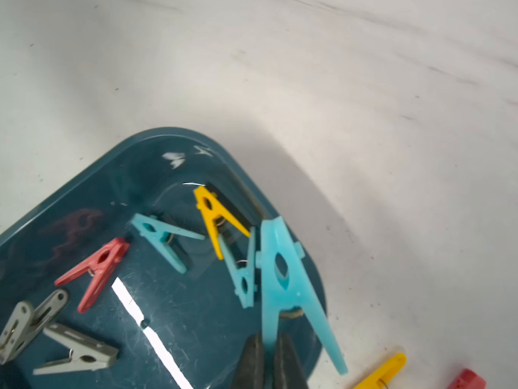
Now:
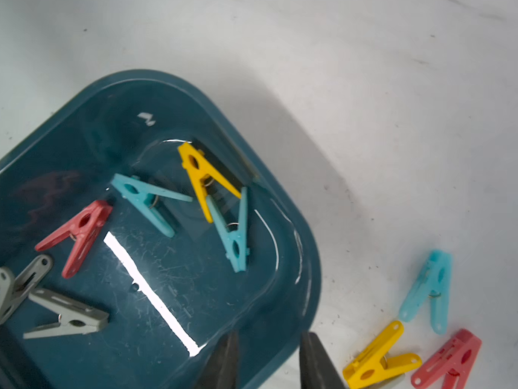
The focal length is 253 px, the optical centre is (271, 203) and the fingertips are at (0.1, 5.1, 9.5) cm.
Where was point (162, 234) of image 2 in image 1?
[175, 270]
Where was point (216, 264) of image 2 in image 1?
[224, 299]
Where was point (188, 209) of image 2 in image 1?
[199, 246]
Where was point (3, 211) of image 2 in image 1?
[29, 247]
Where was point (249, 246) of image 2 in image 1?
[257, 283]
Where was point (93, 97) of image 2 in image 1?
[123, 151]
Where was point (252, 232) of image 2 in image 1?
[260, 270]
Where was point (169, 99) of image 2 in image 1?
[187, 149]
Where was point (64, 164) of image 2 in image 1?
[89, 204]
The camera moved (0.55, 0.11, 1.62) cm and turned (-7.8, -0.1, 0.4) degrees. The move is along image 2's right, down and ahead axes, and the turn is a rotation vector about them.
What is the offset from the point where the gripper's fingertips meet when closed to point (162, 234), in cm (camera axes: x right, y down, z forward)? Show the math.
Same point in image 1: (175, 270)
Lens distortion: small
Corrected for the turn = (175, 270) rotated by (7.8, 0.1, -0.4) degrees = (178, 235)
Shift in x = 178 - 162 = 16 px
Pixels from centre = 178 - 271 = -93 px
Depth = (focal length * move right - pixels from centre * move ahead) / shift = (253 * 0.55 - (-93) * 1.62) / 16 = (139.15 - (-150.66)) / 16 = 289.81 / 16 = 18.1 cm
Right of the camera = (x - centre x) * depth / focal length = (162 - 271) * 18.1 / 253 = -7.8 cm
Down from the camera = (y - centre y) * depth / focal length = (234 - 203) * 18.1 / 253 = 2.2 cm
From the fingertips = (right, down, depth) - fingertips = (-7.8, 2.2, 18.1) - (0.1, 5.1, 9.5) = (-7.9, -2.9, 8.6) cm
Would the fingertips close on that exact spot? no
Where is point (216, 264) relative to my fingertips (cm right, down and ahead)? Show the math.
Same point in image 1: (224, 299)
Lens distortion: small
Corrected for the turn = (224, 299) rotated by (7.8, 0.1, -0.4) degrees = (227, 262)
Shift in x = 227 - 216 = 11 px
Pixels from centre = 227 - 271 = -44 px
Depth = (focal length * move right - pixels from centre * move ahead) / shift = (253 * 0.55 - (-44) * 1.62) / 11 = (139.15 - (-71.28)) / 11 = 210.43 / 11 = 19.1 cm
Right of the camera ~ -4.2 cm
Down from the camera ~ 4.3 cm
From the fingertips = (right, down, depth) - fingertips = (-4.2, 4.3, 19.1) - (0.1, 5.1, 9.5) = (-4.3, -0.8, 9.6) cm
Would the fingertips close on that exact spot? no
